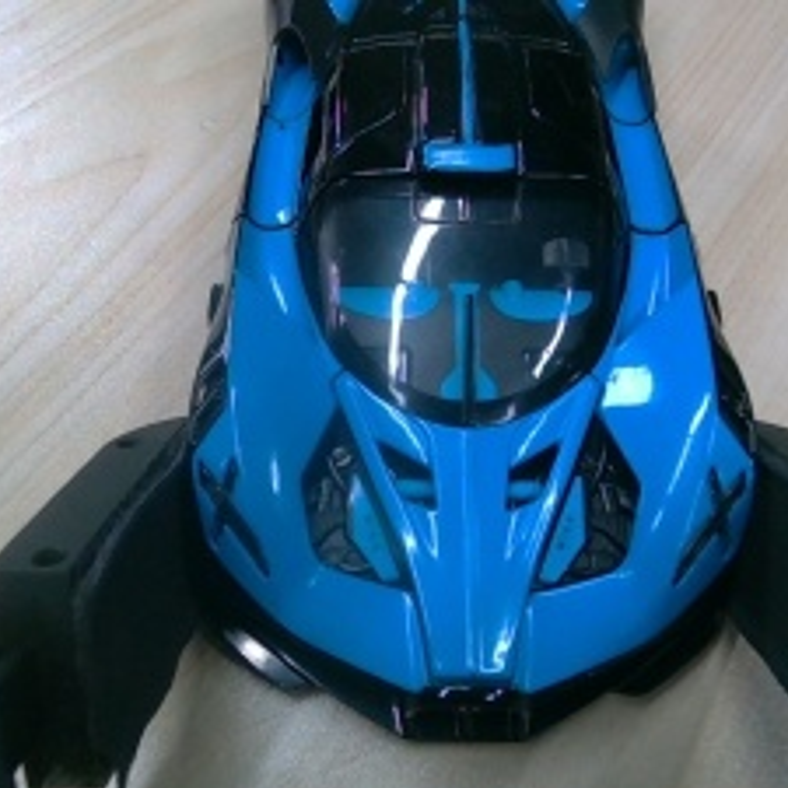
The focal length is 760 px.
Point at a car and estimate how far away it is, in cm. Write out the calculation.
Position in the image: (471, 411)
Edges: (201, 369), (737, 369)
Apparent size = 737 - 201 = 536 px
Physical size ≈ 6.1 cm
Distance from the camera = focal length · physical size / apparent size = 760 · 6.1 / 536 = 8.6 cm
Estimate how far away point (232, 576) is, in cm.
8.0
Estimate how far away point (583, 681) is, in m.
0.085
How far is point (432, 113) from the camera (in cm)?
10.2
